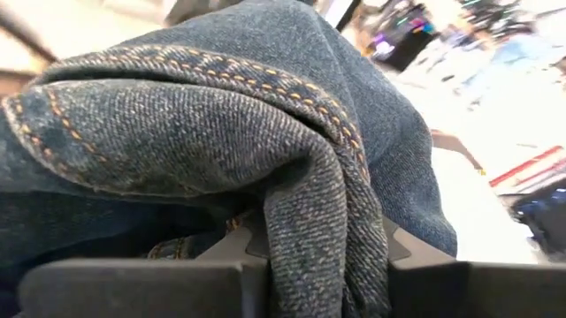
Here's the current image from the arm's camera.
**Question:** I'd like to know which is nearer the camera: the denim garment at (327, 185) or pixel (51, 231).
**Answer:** The denim garment at (327, 185).

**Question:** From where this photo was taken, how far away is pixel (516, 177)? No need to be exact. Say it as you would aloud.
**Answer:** Two thousand two hundred forty-three millimetres.

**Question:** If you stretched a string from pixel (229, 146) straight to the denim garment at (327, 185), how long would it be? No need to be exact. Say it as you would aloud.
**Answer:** Twenty-seven millimetres.

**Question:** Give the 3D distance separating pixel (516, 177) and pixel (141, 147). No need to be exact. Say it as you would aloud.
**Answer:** Two thousand eight hundred seventy millimetres.

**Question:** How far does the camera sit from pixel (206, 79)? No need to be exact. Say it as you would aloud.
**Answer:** Seventy-six millimetres.

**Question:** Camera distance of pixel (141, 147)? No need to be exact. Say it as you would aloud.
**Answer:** Seventy-four millimetres.

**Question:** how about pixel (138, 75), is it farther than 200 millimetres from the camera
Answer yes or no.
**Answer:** No.

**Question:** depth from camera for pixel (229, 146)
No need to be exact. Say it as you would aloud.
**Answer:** Seventy-four millimetres.

